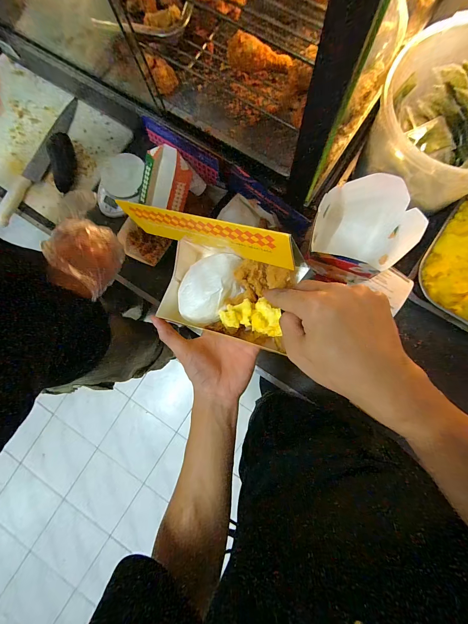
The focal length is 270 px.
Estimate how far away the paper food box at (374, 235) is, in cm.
41.2
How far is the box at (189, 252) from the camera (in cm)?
28.8
